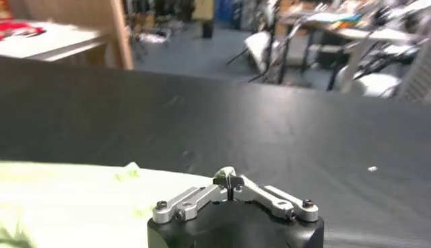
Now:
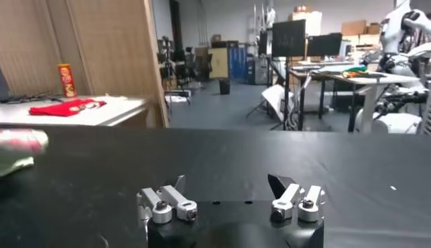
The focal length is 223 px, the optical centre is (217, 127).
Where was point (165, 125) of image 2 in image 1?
[127, 65]
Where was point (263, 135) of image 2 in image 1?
[228, 86]
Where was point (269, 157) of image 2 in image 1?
[228, 114]
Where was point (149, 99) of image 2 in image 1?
[106, 32]
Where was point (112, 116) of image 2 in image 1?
[50, 48]
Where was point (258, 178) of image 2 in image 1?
[206, 142]
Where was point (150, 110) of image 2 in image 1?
[109, 46]
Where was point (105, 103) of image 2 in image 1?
[44, 31]
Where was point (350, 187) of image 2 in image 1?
[318, 161]
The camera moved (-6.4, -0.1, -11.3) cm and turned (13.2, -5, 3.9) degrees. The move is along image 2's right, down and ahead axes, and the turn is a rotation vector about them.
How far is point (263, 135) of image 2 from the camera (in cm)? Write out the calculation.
Match in image 1: (228, 86)
Lens distortion: small
Corrected for the turn = (228, 86) rotated by (-13.2, 5, -3.9) degrees = (246, 136)
Shift in x = 246 − 263 = -17 px
Pixels from centre = 246 − 217 = 29 px
Depth = (focal length × move right − pixels from centre × move ahead) ÷ shift = (223 × (-6.4) − 29 × (-11.3)) ÷ (-17) = (-1427.2 − (-327.7)) ÷ (-17) = -1099.5 ÷ (-17) = 64.7 cm
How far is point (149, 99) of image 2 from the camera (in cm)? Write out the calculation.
Match in image 1: (106, 32)
Lens distortion: small
Corrected for the turn = (106, 32) rotated by (-13.2, 5, -3.9) degrees = (131, 97)
Shift in x = 131 − 149 = -18 px
Pixels from centre = 131 − 217 = -86 px
Depth = (focal length × move right − pixels from centre × move ahead) ÷ shift = (223 × (-6.4) − (-86) × (-11.3)) ÷ (-18) = (-1427.2 − 971.8) ÷ (-18) = -2399 ÷ (-18) = 133.3 cm
